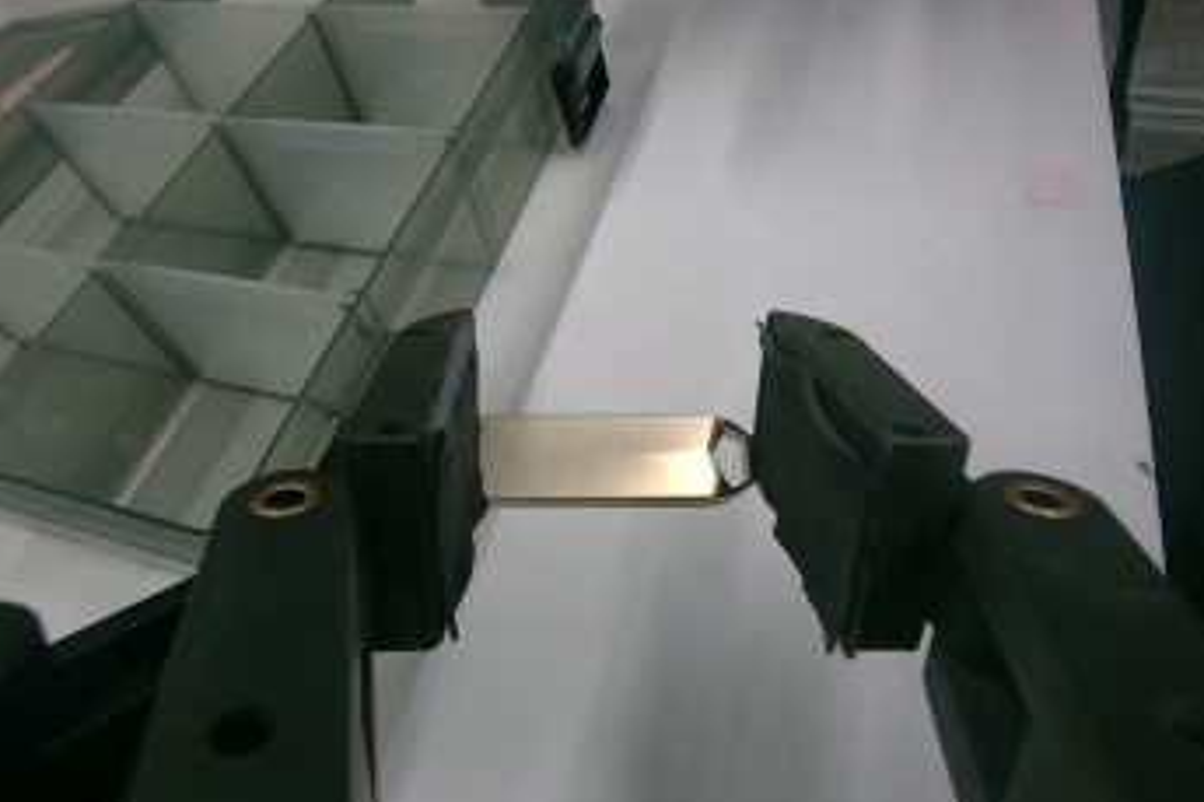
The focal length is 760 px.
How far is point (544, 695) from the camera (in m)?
0.137
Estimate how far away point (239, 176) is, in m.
0.190
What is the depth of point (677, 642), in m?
0.139
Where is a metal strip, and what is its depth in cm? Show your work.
Pixel: (561, 460)
Edge pixels: (616, 418), (616, 502)
Size in pixels = 502 − 418 = 84 px
Real size ≈ 1.1 cm
Depth = focal length × real size ÷ size in pixels = 760 × 1.1 ÷ 84 = 10.0 cm
